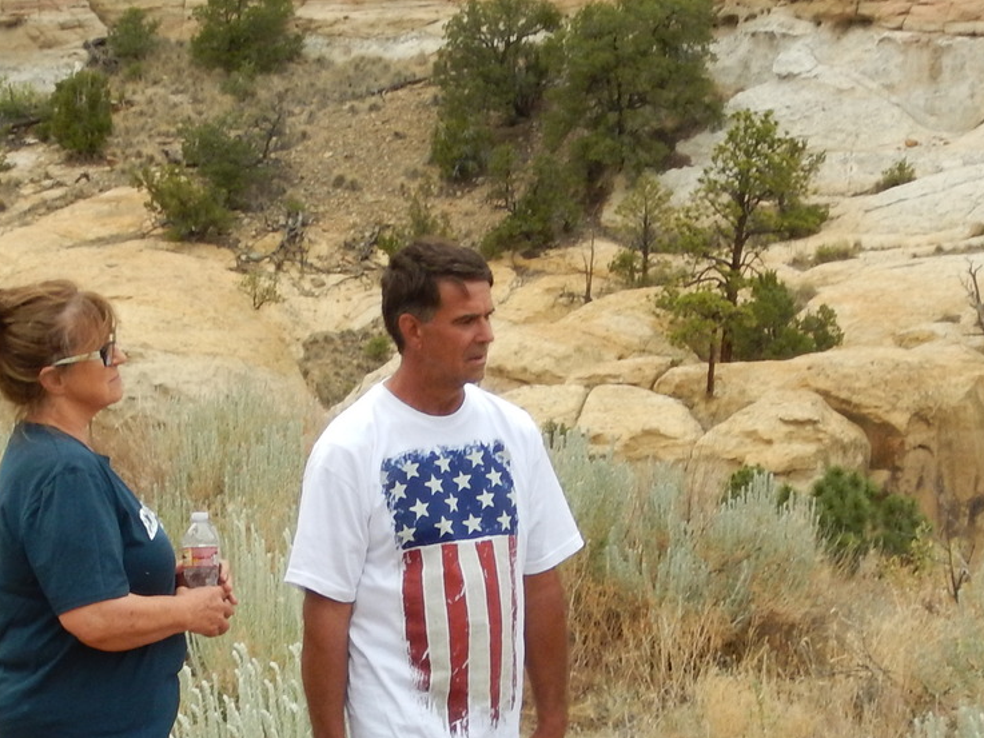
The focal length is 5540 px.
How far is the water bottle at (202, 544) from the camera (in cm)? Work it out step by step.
Opposite edges: (199, 509), (199, 587)
True span ≈ 14.6 cm
Span in pixels = 587 − 509 = 78 px
Depth = focal length × true span / span in pixels = 5540 × 14.6 / 78 = 1037.0 cm
